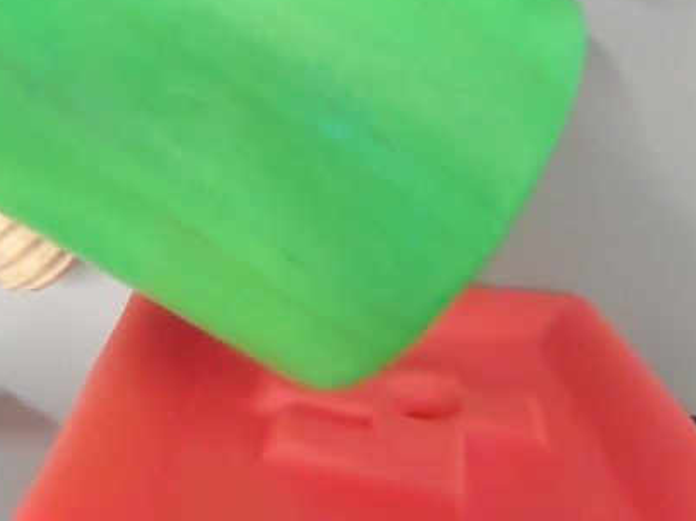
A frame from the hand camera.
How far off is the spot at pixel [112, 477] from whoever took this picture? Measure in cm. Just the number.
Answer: 6.4
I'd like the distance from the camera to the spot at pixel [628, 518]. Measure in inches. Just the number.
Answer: 2.7
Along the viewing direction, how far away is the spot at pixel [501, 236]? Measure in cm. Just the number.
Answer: 6.1
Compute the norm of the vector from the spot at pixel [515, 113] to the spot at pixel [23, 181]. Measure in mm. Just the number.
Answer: 36
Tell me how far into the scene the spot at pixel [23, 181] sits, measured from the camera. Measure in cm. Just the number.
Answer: 6.2
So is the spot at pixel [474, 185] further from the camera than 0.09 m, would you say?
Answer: No.
